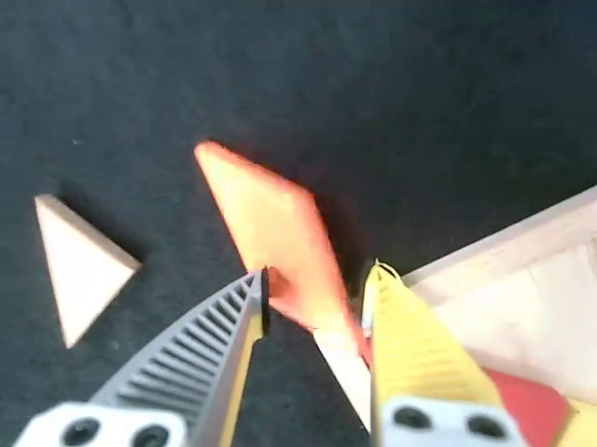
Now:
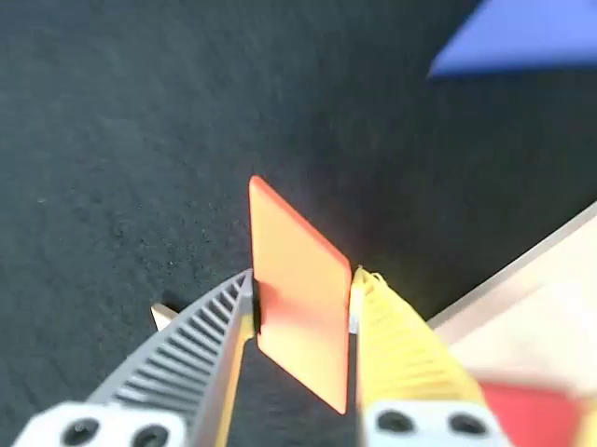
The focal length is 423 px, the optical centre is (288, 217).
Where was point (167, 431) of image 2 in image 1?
on the gripper
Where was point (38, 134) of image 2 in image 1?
out of view
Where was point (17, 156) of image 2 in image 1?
out of view
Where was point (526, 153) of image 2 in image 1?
[577, 63]
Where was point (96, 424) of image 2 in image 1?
on the gripper
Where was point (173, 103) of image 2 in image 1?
out of view
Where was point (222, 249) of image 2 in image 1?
[147, 119]
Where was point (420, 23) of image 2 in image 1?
out of view
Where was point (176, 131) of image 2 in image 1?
out of view
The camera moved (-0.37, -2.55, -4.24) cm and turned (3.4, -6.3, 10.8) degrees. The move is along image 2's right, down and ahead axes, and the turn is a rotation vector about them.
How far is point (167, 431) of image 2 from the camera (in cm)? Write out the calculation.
Match in image 1: it moves with the camera, so can't triangulate
Depth ≈ 7.0 cm
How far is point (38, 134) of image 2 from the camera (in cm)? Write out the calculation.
Match in image 1: out of view, so can't triangulate
Depth ≈ 16.2 cm
